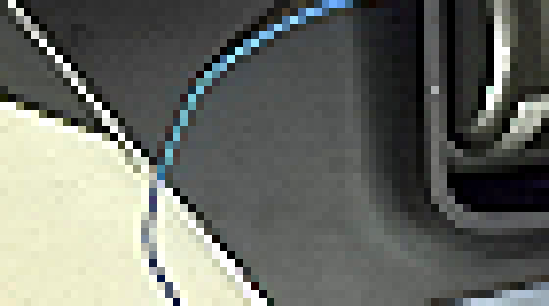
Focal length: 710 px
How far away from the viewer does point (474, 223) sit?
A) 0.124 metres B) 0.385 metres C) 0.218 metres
B)
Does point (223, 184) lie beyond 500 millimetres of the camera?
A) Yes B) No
B)
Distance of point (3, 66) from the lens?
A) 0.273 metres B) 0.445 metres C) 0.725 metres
B)
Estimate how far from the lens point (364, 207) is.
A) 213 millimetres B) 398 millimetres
B)
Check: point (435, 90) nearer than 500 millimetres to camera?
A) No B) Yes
B)
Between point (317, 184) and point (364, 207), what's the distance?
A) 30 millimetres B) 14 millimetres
A)
